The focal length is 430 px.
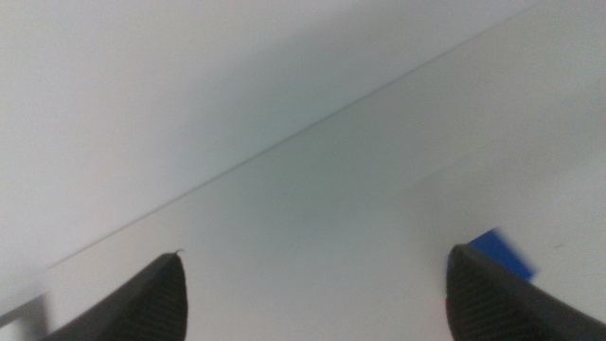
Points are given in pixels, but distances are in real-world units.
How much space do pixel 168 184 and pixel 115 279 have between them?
0.521ft

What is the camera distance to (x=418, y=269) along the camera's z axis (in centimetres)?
53.4

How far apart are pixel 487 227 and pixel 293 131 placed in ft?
1.016

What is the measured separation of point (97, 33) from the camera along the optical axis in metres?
0.429

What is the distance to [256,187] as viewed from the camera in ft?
2.163

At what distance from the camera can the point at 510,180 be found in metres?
0.567

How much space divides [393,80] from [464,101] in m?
0.115

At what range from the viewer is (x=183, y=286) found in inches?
4.61

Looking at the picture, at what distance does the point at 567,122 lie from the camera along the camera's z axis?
23.32 inches

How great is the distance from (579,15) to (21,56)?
2.563 ft

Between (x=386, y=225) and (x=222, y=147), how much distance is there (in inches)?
10.19

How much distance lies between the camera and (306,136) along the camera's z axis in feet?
2.258

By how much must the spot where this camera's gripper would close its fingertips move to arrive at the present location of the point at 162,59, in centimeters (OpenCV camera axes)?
(-16.1, -15.6, 36.3)

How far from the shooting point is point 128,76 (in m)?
0.479

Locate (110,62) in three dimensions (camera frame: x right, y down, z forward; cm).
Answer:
(-20.4, -11.5, 45.7)

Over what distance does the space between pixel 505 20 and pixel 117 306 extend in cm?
78.0

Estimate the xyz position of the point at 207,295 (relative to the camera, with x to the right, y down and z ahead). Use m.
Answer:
(-0.128, 0.169, 0.583)

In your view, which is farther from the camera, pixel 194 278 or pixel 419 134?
pixel 419 134

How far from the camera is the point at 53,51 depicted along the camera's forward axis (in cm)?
42.4

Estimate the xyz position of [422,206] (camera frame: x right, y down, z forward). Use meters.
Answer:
(0.161, 0.049, 0.577)

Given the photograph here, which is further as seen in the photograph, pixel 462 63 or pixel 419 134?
pixel 462 63

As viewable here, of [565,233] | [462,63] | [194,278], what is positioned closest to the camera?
[565,233]

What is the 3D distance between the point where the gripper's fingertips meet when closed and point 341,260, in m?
0.457

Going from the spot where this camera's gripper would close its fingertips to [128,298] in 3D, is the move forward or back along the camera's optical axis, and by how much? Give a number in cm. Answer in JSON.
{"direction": "back", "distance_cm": 2.9}

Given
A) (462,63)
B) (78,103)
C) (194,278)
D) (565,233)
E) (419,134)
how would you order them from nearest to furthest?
(78,103) < (565,233) < (194,278) < (419,134) < (462,63)

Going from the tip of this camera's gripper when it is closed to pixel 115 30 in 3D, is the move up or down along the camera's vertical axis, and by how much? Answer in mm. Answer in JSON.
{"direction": "up", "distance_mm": 173}

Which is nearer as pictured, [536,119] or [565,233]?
[565,233]
